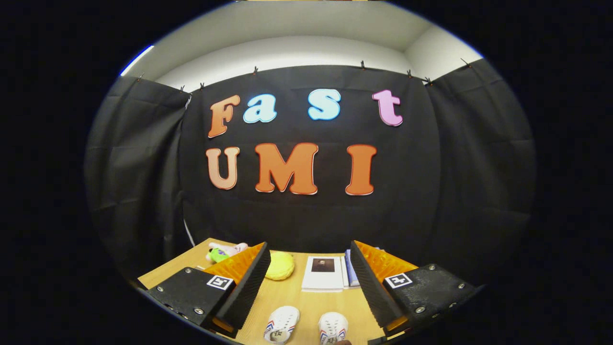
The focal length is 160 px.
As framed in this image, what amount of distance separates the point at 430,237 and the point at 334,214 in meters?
0.676

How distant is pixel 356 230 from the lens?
83.3cm

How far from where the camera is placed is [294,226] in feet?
2.844

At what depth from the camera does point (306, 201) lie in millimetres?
849

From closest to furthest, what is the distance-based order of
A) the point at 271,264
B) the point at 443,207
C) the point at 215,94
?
the point at 271,264
the point at 443,207
the point at 215,94

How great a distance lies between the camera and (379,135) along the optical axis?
0.784 meters

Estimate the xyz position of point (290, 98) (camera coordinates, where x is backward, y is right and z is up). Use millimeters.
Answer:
(-817, -120, 544)

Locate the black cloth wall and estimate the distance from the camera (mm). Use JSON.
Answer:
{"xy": [431, 201], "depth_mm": 758}

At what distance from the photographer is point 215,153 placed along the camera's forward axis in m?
0.893

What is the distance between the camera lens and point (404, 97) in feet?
2.462

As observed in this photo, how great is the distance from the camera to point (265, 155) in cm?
84.7

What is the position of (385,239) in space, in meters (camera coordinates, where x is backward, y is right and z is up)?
(-0.815, 0.459, -0.427)

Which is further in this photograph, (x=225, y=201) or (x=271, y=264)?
(x=225, y=201)

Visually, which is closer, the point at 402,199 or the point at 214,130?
the point at 402,199

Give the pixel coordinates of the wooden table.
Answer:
(306, 306)

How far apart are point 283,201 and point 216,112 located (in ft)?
2.827

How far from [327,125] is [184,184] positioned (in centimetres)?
115.5

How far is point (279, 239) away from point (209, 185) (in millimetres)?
632

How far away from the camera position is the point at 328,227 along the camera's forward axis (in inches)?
33.38
